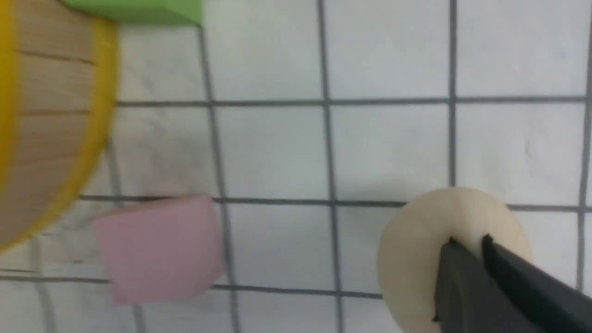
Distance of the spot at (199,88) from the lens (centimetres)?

17.3 centimetres

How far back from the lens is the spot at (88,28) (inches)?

6.0 inches

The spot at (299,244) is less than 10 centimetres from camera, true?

No

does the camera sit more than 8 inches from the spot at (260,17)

No

